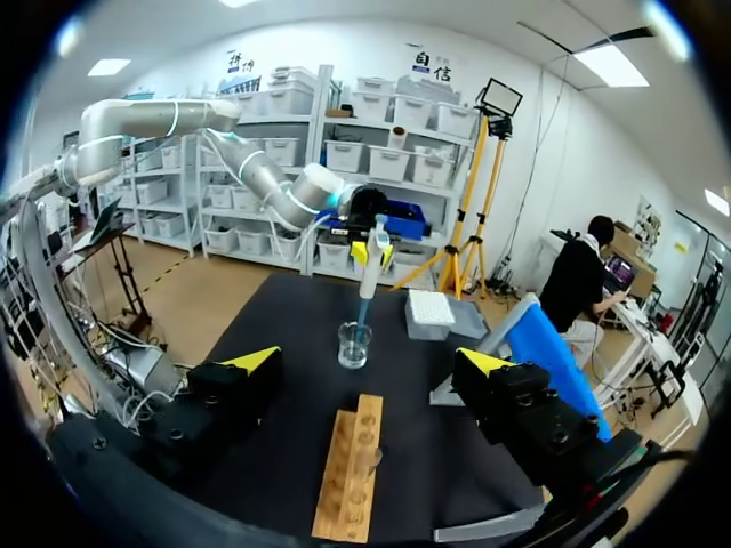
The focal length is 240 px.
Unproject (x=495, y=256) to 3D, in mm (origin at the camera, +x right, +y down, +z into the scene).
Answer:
(1368, -109, 2395)

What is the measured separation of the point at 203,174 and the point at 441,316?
8.839 ft

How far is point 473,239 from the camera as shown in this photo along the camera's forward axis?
191.7 cm

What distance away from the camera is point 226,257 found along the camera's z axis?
2212mm

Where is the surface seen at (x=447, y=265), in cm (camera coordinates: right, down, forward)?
(61.7, -0.7, 187.1)

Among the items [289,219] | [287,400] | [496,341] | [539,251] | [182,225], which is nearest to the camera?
[496,341]

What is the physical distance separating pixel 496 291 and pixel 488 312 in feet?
1.386

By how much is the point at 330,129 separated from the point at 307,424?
201.6cm

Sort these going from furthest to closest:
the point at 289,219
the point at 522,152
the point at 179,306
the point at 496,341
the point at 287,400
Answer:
the point at 522,152
the point at 179,306
the point at 289,219
the point at 287,400
the point at 496,341

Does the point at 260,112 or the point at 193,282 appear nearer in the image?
the point at 260,112

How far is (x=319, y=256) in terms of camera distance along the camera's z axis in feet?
7.063

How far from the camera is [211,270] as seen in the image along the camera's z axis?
6.491 ft

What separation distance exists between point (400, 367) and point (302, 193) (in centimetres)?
45.1

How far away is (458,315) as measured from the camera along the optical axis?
0.626 meters

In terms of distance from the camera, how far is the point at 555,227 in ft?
7.104

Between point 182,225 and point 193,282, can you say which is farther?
point 182,225

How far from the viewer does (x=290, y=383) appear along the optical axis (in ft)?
1.348

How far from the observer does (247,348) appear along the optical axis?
0.461 m

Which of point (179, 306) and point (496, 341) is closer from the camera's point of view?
point (496, 341)

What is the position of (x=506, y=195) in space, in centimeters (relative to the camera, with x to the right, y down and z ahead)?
(138.4, -71.6, 209.7)

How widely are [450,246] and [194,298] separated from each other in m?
2.111

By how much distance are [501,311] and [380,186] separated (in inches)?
66.99

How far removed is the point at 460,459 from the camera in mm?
294
